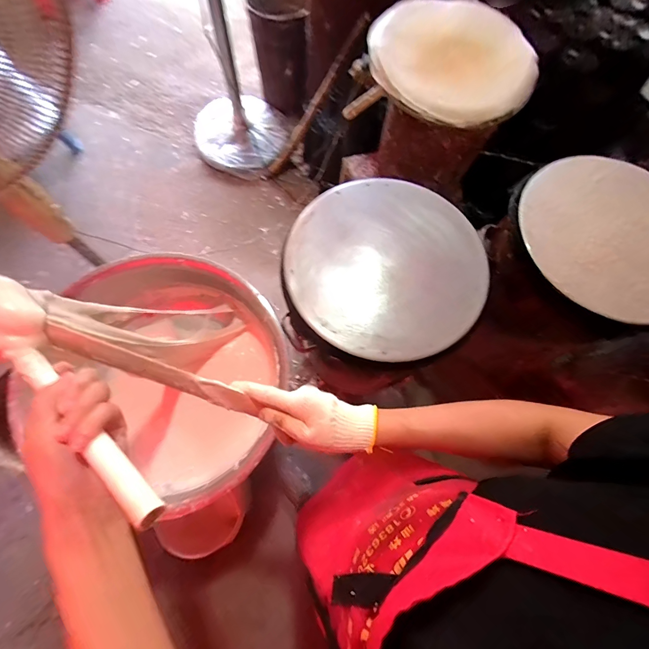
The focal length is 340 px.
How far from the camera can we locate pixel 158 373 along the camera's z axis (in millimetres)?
365

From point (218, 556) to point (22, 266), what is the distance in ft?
4.876

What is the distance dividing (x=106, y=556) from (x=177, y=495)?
1.373ft

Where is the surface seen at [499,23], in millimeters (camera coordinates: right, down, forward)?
(413, -712, 802)

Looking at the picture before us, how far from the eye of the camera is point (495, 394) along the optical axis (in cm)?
131.1

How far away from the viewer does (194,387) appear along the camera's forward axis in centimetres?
37.7

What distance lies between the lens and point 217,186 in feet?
5.298

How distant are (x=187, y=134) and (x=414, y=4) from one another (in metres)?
1.315

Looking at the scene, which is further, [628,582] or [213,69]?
[213,69]

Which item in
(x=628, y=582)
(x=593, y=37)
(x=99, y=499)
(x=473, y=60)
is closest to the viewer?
(x=628, y=582)

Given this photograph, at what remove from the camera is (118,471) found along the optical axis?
24.8 centimetres

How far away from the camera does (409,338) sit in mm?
577

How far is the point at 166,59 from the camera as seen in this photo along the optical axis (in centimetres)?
192.2

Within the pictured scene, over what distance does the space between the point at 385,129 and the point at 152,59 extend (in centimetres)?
176.2

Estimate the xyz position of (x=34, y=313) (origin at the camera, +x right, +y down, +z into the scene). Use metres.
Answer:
(-0.276, -0.010, 0.323)

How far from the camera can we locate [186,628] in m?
1.114

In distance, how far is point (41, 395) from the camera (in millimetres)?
267

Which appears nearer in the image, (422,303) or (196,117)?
(422,303)

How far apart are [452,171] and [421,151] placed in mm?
108

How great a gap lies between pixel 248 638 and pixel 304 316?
122.4cm

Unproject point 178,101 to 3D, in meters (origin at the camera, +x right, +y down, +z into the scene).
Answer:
(-0.778, -1.189, 1.813)

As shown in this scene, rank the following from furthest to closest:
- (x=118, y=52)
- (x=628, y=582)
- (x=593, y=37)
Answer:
(x=118, y=52) > (x=593, y=37) > (x=628, y=582)

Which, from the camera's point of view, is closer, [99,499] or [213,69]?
[99,499]
